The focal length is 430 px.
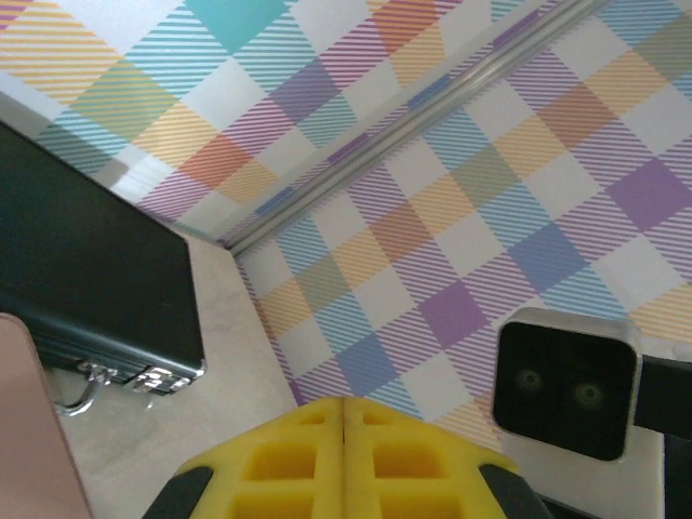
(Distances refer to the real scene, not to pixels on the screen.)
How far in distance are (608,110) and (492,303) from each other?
0.37 meters

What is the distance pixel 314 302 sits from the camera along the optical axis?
0.81 metres

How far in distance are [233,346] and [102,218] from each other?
0.28 m

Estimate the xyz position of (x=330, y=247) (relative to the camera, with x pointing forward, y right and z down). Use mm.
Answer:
(823, -18, -27)

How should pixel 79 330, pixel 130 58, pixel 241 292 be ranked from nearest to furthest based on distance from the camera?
1. pixel 79 330
2. pixel 130 58
3. pixel 241 292

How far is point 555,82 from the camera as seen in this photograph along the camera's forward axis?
2.403 ft

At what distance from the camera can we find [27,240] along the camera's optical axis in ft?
1.09

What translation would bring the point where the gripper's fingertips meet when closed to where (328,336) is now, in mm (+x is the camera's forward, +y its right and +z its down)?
(694, -22, 105)

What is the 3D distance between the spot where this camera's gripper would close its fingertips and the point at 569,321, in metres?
0.09

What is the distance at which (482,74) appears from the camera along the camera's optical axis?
0.76m

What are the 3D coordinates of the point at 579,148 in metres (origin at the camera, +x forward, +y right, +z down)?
(0.698, 0.397, -0.186)

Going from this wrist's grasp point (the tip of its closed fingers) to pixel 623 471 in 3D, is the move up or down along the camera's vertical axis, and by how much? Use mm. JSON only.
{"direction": "down", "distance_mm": 30}

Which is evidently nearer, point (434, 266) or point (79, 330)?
point (79, 330)

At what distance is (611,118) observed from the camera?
688mm

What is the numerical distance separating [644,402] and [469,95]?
2.465 feet

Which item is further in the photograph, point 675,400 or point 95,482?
point 95,482

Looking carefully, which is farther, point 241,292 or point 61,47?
point 241,292

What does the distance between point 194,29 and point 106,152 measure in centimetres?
19.8

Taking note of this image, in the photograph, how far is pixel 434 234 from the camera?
29.82 inches

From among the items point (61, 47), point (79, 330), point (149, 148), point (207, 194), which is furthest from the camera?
point (207, 194)

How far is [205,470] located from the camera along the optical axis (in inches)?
2.46

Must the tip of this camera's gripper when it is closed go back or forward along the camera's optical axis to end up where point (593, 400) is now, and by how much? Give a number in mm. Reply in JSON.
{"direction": "forward", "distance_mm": 39}

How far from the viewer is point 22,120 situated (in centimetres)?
45.7

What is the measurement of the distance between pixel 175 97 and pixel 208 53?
0.232 feet

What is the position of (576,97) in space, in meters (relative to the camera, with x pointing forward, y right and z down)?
(0.714, 0.403, -0.277)

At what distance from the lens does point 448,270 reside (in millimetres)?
736

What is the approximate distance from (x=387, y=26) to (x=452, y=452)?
643mm
